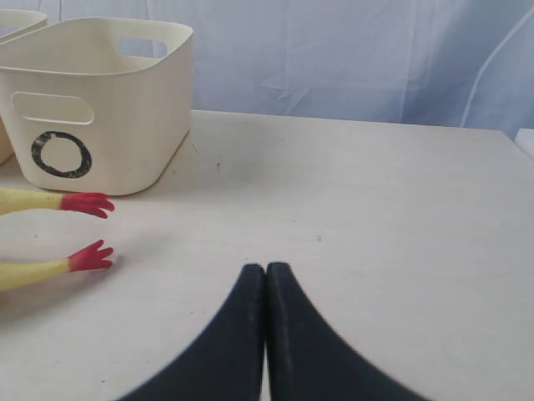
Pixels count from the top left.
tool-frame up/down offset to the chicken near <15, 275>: Down by 107 millimeters.
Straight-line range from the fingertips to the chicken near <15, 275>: 282 millimeters.
